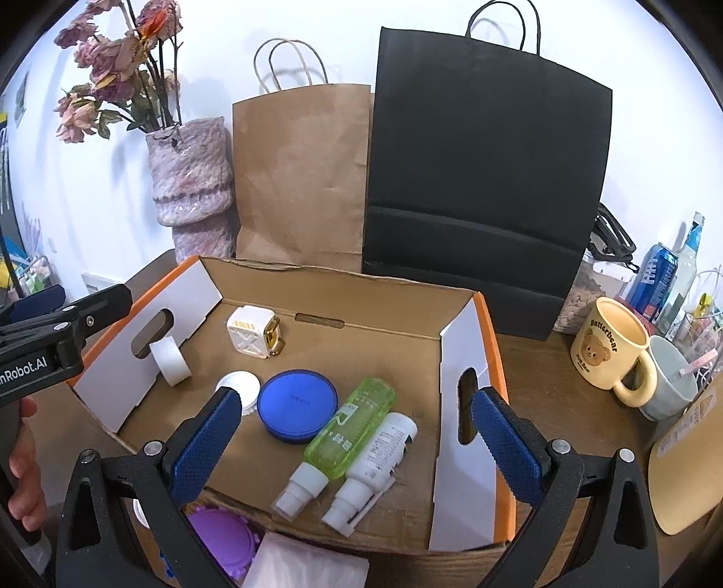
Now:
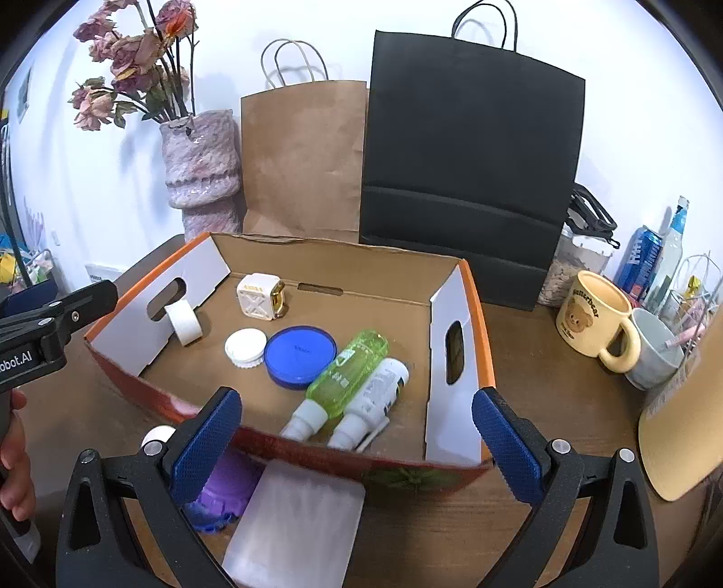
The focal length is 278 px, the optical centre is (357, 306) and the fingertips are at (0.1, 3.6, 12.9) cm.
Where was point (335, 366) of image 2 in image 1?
[335, 424]
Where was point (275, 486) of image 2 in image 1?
[273, 557]
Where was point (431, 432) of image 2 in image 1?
[440, 493]
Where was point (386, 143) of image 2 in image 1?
[393, 157]
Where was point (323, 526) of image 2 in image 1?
out of view
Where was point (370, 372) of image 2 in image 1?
[374, 429]
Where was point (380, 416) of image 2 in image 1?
[385, 480]
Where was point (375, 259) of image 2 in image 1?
[381, 291]
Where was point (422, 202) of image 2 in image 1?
[434, 226]
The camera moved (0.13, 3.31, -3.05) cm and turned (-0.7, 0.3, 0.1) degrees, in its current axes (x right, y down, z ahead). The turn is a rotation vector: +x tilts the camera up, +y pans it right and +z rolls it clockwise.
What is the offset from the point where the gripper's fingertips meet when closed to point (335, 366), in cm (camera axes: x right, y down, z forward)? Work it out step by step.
Match in image 1: (335, 424)
Lens distortion: too large to triangulate
Estimated depth ≈ 21.1 cm
Right of the camera = (x - centre x) × depth / focal length = (335 - 357) × 21.1 / 278 = -1.7 cm
Down from the camera = (y - centre y) × depth / focal length = (366 - 306) × 21.1 / 278 = 4.6 cm
From the fingertips = (right, down, depth) - fingertips = (-1.7, 4.6, 21.1) - (0.1, 3.6, 12.9) = (-1.8, 1.0, 8.2) cm
Would closing now pinch that exact spot? no
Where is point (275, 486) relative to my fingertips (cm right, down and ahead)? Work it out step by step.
Match in image 1: (273, 557)
Lens distortion: too large to triangulate
Estimated depth ≈ 12.8 cm
Right of the camera ≈ -4.6 cm
Down from the camera ≈ 10.1 cm
From the fingertips = (right, down, depth) - fingertips = (-4.6, 10.1, 12.8) - (0.1, 3.6, 12.9) = (-4.7, 6.5, -0.1) cm
Would closing now pinch that exact spot? no
